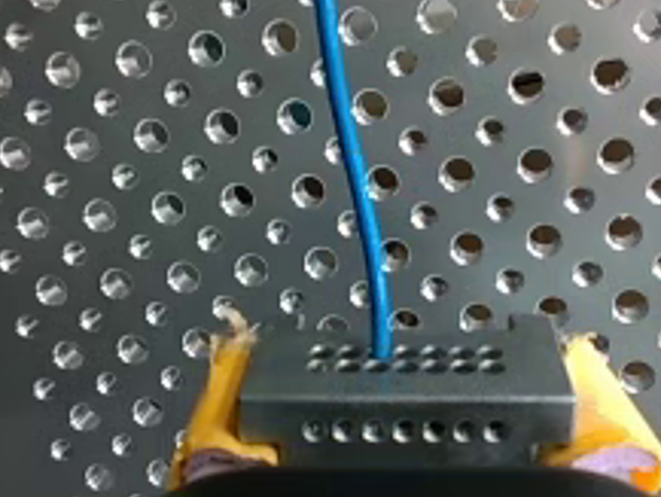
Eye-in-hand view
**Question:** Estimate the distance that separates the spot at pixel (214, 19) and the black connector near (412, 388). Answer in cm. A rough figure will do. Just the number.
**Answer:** 15

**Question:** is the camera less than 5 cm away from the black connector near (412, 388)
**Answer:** nope

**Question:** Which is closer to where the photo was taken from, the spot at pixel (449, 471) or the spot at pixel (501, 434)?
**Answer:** spot at pixel (449, 471)

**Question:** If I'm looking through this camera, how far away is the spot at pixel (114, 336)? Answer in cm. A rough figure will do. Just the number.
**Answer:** 27

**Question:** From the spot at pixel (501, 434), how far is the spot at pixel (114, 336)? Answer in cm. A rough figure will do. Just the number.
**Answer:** 18

